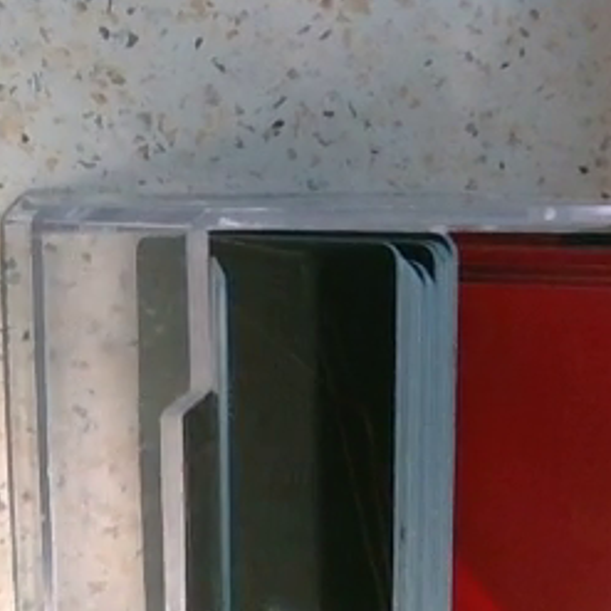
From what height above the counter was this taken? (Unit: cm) 16.4 cm.
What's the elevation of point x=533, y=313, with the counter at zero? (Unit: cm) 5.2 cm.
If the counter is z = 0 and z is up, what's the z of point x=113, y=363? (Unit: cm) 0.0 cm.
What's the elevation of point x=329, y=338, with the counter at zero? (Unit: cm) 5.2 cm.
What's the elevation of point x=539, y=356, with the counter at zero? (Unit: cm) 5.3 cm.
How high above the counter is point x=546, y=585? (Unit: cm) 5.5 cm.
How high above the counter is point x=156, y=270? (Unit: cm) 0.0 cm.
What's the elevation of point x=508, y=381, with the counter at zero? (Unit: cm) 5.0 cm.
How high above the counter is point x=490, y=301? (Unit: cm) 4.7 cm.
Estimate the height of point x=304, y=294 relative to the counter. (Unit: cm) 5.1 cm.
